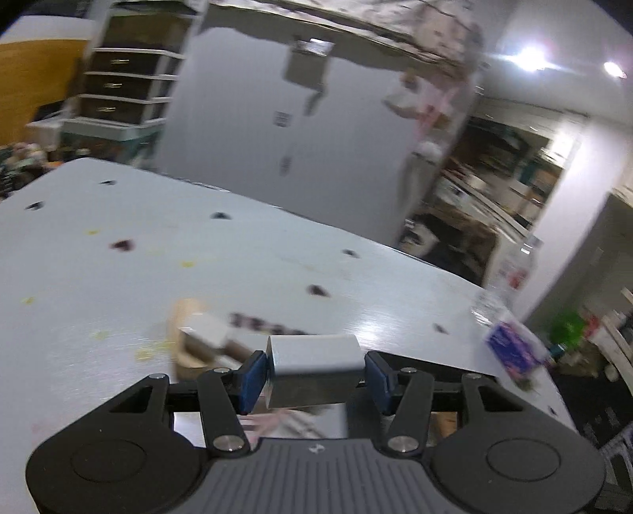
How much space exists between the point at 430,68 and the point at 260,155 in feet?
2.533

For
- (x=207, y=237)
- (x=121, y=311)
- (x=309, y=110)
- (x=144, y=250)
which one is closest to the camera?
(x=121, y=311)

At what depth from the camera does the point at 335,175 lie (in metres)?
1.147

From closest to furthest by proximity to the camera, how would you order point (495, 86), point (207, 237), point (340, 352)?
point (340, 352)
point (207, 237)
point (495, 86)

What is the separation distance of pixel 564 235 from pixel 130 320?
2106mm

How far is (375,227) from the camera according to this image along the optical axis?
1.286m

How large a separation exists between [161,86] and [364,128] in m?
0.797

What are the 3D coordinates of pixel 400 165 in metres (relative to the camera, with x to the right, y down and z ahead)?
(0.353, -0.512, 1.114)

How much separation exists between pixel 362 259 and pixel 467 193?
97.21 inches

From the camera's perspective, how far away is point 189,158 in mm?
1063

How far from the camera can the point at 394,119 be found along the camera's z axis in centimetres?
100.0

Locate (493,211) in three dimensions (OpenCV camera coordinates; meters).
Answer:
(1.477, -0.645, 2.084)

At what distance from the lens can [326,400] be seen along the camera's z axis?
14.3 cm

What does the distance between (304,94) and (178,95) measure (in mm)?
508

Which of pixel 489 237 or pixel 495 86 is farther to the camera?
pixel 495 86

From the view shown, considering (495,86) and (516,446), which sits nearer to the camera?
(516,446)

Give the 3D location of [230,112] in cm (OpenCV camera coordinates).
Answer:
(-33.2, -69.2, 97.5)

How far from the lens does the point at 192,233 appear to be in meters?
0.429

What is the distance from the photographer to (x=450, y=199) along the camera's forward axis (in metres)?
2.687

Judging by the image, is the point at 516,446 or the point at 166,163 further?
the point at 166,163

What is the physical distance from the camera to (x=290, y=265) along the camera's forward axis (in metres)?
0.468

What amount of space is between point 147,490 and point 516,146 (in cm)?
331.1

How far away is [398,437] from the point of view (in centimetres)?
6.3
